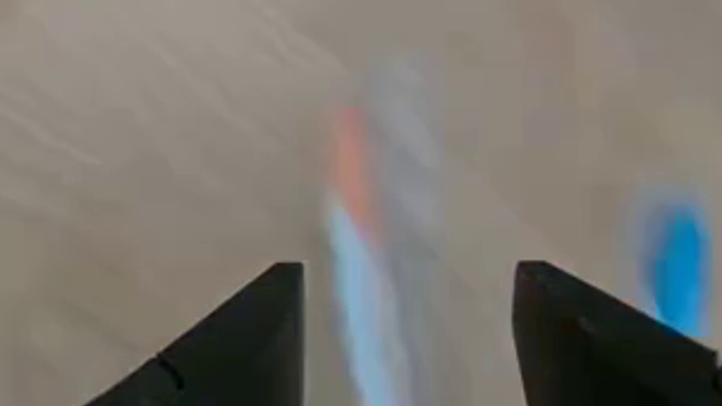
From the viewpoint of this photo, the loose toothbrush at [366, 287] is 7.3 in away.
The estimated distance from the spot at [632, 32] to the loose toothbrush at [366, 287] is 3.5 in.
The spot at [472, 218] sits 7.4 in from the camera.
